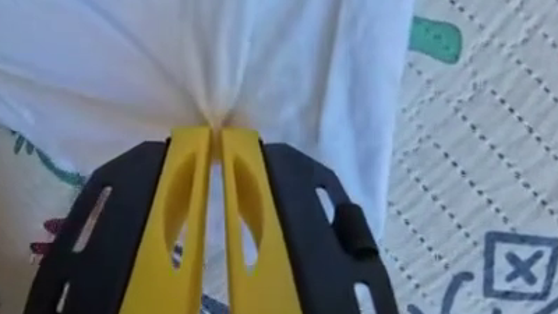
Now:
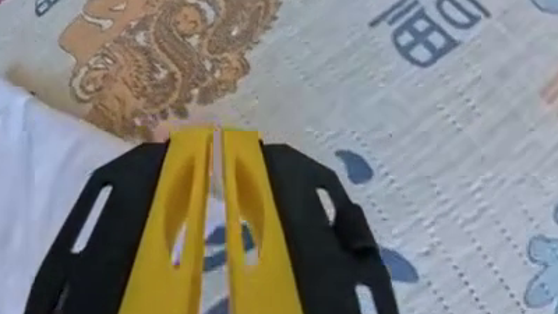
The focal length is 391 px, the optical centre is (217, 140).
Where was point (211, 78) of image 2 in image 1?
out of view
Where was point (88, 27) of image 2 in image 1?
out of view
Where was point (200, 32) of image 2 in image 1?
out of view
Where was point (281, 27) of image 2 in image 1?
out of view
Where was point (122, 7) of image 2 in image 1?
out of view
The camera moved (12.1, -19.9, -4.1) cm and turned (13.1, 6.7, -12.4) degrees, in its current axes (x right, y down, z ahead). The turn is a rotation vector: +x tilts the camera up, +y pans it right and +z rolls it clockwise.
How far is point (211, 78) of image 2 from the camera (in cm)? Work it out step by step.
In image 1: out of view, so can't triangulate
Depth by eye ≈ 21.2 cm
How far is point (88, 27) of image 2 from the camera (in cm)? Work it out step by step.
In image 1: out of view, so can't triangulate
Depth by eye ≈ 27.8 cm
